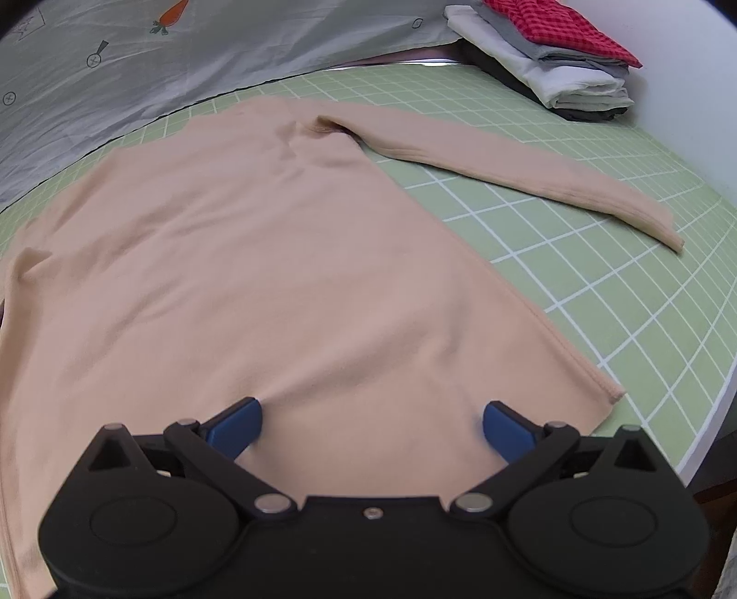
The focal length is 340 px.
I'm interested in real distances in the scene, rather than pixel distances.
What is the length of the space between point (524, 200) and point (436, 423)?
0.205 metres

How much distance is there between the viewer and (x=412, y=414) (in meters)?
0.149

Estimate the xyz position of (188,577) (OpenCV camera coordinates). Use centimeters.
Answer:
(-2.8, 3.8, 3.4)

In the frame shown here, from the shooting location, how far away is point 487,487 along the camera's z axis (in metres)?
0.060

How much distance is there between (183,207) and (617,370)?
332 mm

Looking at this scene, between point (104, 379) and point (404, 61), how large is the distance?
2.223 ft

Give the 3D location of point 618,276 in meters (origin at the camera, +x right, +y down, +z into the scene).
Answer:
(0.181, -0.033, 0.211)

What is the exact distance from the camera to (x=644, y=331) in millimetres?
183

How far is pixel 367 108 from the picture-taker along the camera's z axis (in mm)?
351

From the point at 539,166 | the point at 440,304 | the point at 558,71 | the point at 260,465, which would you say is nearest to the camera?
the point at 260,465

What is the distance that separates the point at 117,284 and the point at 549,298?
0.940 feet

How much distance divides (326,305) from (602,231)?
0.236 metres

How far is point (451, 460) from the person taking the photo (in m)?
0.137

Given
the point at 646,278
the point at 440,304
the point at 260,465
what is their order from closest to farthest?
1. the point at 260,465
2. the point at 440,304
3. the point at 646,278

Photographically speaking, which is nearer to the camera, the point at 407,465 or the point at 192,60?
the point at 407,465

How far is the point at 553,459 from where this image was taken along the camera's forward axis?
0.224ft

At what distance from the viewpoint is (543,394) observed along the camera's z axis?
15.4 cm

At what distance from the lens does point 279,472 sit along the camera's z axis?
0.132m

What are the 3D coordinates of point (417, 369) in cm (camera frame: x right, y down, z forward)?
(1.9, 2.3, 16.3)

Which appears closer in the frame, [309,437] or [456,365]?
[309,437]

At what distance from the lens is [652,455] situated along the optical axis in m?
0.061

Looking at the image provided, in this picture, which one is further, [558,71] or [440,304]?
[558,71]

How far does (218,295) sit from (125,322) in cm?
6.7
